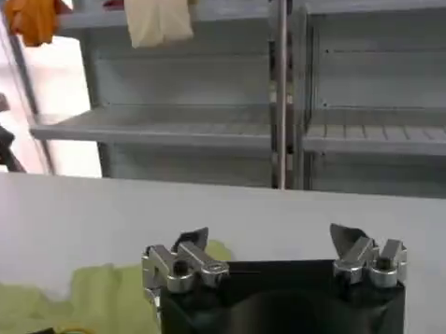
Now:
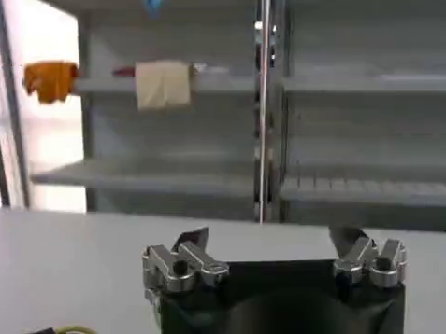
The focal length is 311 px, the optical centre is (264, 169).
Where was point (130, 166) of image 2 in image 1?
[137, 116]
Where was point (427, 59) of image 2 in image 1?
out of view
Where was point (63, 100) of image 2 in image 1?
[49, 41]
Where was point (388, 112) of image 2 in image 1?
[438, 39]
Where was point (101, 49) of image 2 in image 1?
out of view
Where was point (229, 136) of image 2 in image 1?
[245, 78]
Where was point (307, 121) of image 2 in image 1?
[336, 56]
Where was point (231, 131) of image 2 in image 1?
[247, 71]
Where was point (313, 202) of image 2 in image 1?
[342, 152]
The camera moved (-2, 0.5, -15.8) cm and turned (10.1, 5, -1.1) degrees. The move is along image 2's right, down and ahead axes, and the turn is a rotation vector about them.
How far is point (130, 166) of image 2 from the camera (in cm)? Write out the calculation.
In image 1: (137, 116)
Lens distortion: small
Without the rotation = (137, 116) rotated by (-10.1, -5, 1.1) degrees = (107, 168)
Parallax in x = 107 - 130 = -23 px
Pixels from centre = 107 - 264 = -157 px
Depth = (focal length * move right - pixels from centre * move ahead) / parallax = (311 * (-2) - (-157) * (-15.8)) / (-23) = (-622 - 2480.6) / (-23) = -3102.6 / (-23) = 134.9 cm
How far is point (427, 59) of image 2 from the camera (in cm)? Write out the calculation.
In image 1: out of view, so can't triangulate
Depth ≈ 128.7 cm
